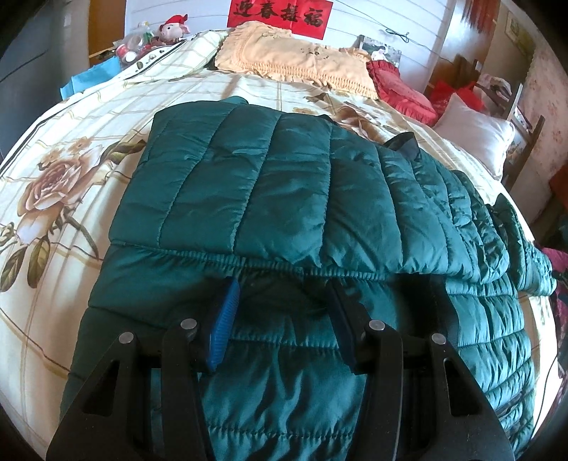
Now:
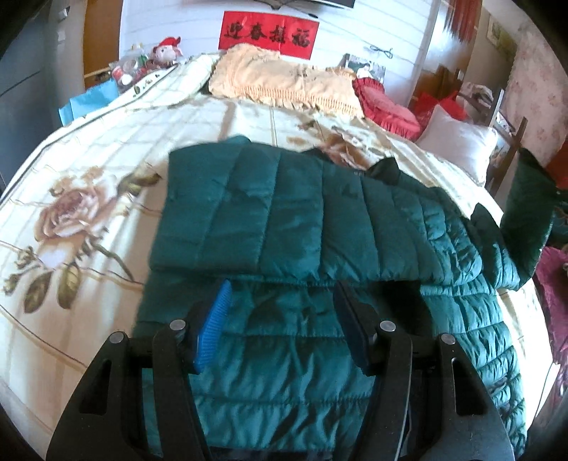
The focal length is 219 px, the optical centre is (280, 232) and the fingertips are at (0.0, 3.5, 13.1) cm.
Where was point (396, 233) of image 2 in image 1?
[421, 213]
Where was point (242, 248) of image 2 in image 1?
[217, 217]
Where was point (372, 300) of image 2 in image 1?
[389, 297]
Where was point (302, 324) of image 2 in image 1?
[291, 328]
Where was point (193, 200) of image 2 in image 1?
[167, 160]
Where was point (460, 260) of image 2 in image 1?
[487, 254]
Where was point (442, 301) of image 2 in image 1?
[468, 301]
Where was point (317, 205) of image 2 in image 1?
[323, 169]
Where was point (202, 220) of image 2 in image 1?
[173, 183]
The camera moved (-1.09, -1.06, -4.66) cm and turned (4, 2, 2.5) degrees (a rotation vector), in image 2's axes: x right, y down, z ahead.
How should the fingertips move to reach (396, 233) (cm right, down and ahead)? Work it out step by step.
Same point in image 1: (421, 213)
Lens distortion: too large to triangulate
Depth ≈ 19.6 cm
Right of the camera ≈ 11.4 cm
Down from the camera ≈ 0.1 cm
Offset = (right, down, depth) − fingertips = (11.4, 0.1, 19.6) − (0.0, 3.5, 13.1) = (11.4, -3.4, 6.5) cm
Between the fingers? no
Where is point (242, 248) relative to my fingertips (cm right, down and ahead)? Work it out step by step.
Same point in image 1: (217, 217)
Lens distortion: small
Without the rotation = (217, 217) rotated by (-4, -2, -2.5) degrees = (208, 235)
Disparity in x = 208 − 242 = -34 px
Pixels from centre = 208 − 280 = -72 px
Depth = (focal length × move right − pixels from centre × move ahead) / disparity = (219 × (-1.09) − (-72) × (-4.66)) / (-34) = (-238.71 − 335.52) / (-34) = -574.23 / (-34) = 16.9 cm
Right of the camera = (x − centre x) × depth / focal length = (242 − 280) × 16.9 / 219 = -2.9 cm
Down from the camera = (y − centre y) × depth / focal length = (248 − 232) × 16.9 / 219 = 1.2 cm
Offset = (right, down, depth) − fingertips = (-2.9, 1.2, 16.9) − (0.0, 3.5, 13.1) = (-2.9, -2.3, 3.8) cm
Between the fingers? no
